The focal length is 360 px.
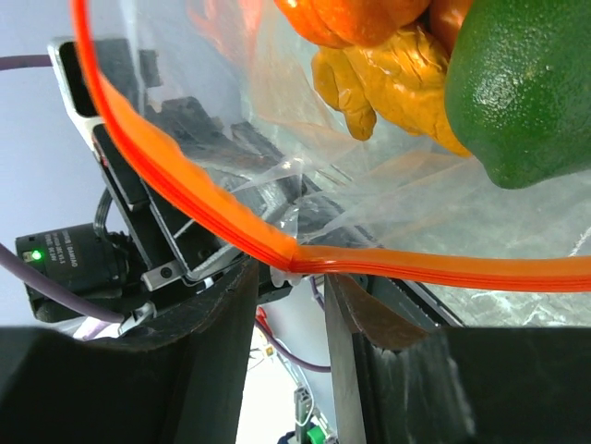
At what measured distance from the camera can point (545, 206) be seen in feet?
0.719

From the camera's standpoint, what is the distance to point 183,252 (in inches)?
7.32

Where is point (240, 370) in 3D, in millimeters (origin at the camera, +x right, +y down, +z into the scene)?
(-19, 47, 113)

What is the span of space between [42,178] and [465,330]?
64.1cm

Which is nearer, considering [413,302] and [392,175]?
[392,175]

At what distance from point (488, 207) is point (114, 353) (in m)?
0.263

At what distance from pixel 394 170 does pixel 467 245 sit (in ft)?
0.290

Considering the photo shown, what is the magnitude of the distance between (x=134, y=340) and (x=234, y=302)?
4.1 centimetres

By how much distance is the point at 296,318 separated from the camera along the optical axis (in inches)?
27.10

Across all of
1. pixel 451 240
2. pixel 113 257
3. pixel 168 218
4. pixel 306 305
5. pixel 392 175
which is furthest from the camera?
pixel 306 305

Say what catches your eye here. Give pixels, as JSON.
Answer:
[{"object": "zipper", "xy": [228, 224]}, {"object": "green fruit", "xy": [536, 93]}]

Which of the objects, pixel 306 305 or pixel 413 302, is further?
pixel 306 305

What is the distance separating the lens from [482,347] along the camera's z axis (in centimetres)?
3.3

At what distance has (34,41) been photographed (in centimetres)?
44.2

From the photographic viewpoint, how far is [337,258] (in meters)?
0.132

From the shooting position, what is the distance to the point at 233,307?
10.2 centimetres

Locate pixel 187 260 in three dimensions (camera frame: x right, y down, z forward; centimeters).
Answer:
(-5.9, 2.0, 18.5)

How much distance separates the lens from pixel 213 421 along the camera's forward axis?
0.272 ft
